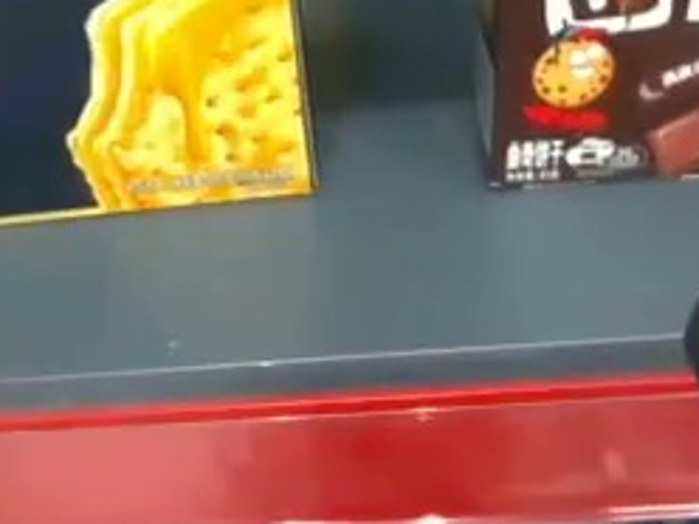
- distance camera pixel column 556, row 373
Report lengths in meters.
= 0.241
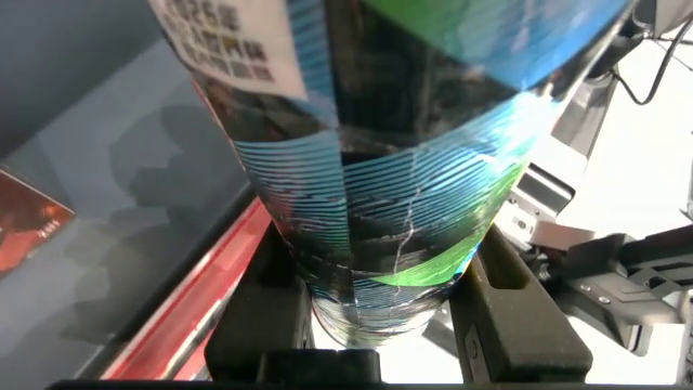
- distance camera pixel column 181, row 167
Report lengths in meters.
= 0.216
